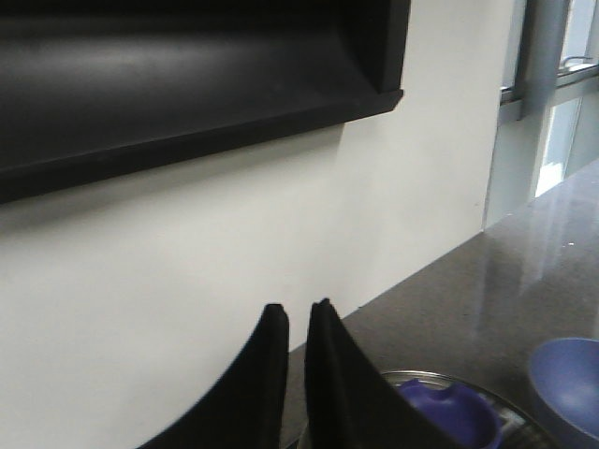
[INFO] more distant of the spot at pixel (417, 59) / the spot at pixel (83, 91): The spot at pixel (417, 59)
[INFO] the spot at pixel (461, 355) to the spot at pixel (83, 91) straight line: 51.6 cm
[INFO] 3D distance between the spot at pixel (240, 190) and the spot at pixel (417, 59): 30.5 cm
[INFO] measured depth of the spot at pixel (474, 267): 76.4 cm
[INFO] less depth (the spot at pixel (333, 121) vs the spot at pixel (461, 355)): The spot at pixel (333, 121)
[INFO] the spot at pixel (240, 190) z-depth: 46.5 cm
[INFO] range to the spot at pixel (212, 164): 43.5 cm
